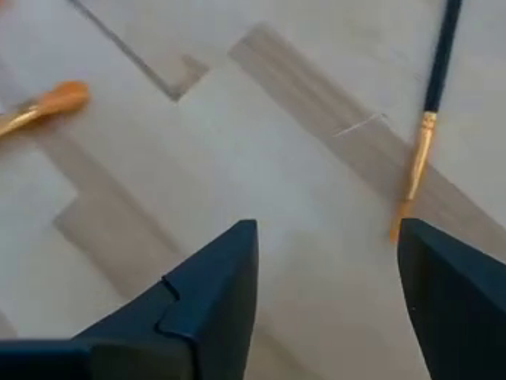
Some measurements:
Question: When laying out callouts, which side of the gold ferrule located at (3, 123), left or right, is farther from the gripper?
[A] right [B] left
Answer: B

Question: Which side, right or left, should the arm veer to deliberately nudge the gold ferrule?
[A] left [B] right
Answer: A

